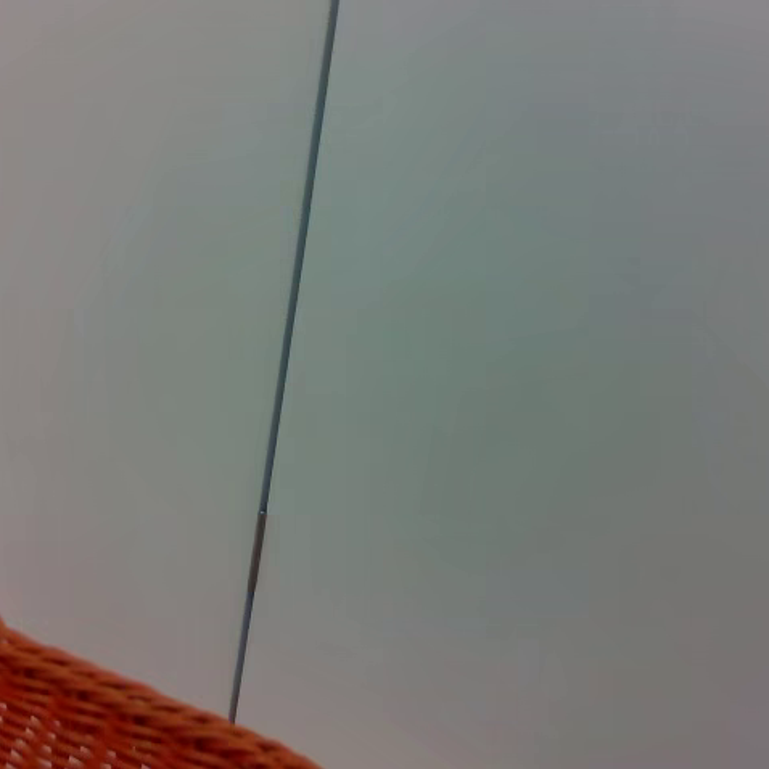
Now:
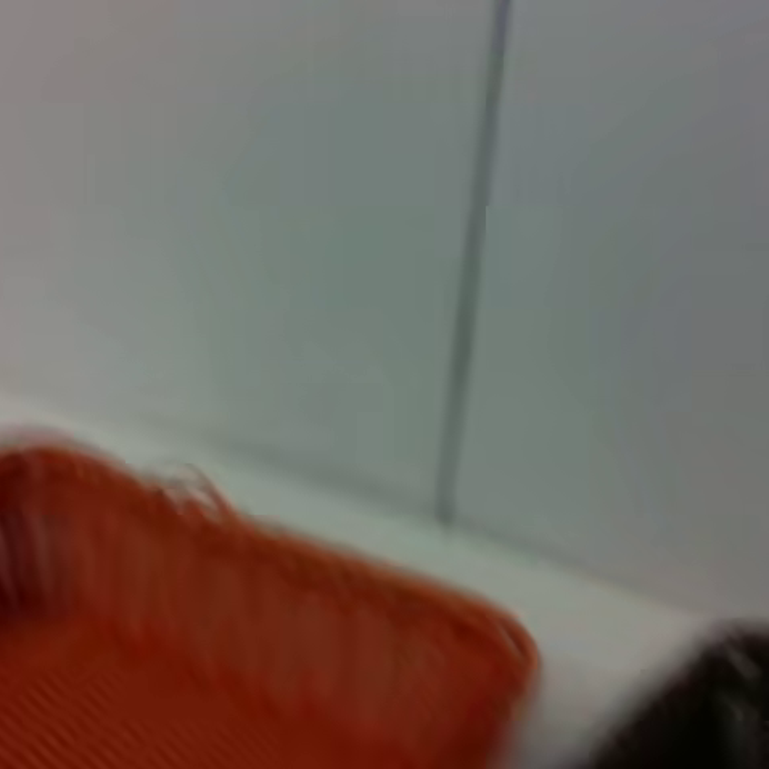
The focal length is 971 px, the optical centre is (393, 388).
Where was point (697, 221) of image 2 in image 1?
out of view
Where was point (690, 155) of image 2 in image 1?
out of view
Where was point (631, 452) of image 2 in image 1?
out of view
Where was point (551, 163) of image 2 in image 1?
out of view
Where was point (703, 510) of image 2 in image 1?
out of view
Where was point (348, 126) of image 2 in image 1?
out of view
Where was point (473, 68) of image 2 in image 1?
out of view
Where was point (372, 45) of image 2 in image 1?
out of view
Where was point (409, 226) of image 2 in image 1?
out of view
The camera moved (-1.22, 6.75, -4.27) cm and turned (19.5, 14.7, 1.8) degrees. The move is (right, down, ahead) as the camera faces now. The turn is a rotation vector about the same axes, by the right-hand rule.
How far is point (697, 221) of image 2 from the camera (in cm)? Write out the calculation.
Same point in image 1: out of view, so can't triangulate
Depth ≈ 49.5 cm
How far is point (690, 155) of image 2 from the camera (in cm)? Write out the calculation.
Same point in image 1: out of view, so can't triangulate
Depth ≈ 48.3 cm
